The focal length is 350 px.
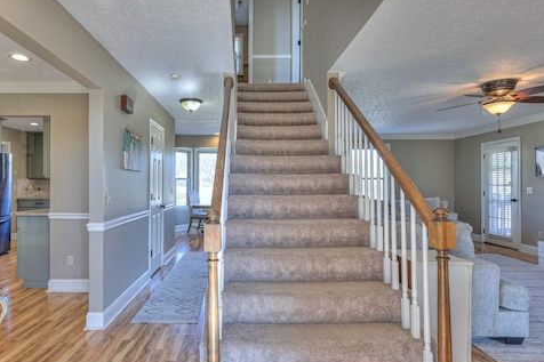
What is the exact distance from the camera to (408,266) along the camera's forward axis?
7.47 ft

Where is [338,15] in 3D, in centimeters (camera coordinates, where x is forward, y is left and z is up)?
(334, -61, 154)

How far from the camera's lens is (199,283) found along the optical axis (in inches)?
167

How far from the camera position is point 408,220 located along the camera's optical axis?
403 centimetres

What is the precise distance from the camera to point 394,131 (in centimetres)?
807

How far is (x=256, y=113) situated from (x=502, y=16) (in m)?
2.55

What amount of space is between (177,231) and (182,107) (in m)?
3.87

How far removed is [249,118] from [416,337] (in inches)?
117

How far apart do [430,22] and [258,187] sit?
1.80 metres

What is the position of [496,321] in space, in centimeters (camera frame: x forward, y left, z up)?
(280, -167, -106)

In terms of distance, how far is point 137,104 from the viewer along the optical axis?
3908mm

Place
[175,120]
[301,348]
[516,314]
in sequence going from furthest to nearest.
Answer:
[175,120], [516,314], [301,348]

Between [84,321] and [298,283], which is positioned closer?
[298,283]

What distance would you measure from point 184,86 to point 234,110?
0.78 meters

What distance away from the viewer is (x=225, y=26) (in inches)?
101

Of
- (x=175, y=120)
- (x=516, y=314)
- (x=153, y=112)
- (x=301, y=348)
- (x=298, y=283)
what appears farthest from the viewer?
(x=175, y=120)

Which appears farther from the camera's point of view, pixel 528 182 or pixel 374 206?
pixel 528 182

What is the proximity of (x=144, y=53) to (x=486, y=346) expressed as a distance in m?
3.66

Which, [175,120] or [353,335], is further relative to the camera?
[175,120]

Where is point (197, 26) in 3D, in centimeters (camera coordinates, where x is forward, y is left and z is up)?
(252, 56, 113)

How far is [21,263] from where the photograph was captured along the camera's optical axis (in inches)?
156

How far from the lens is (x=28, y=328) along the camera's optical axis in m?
2.83

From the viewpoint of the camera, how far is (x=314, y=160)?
347cm
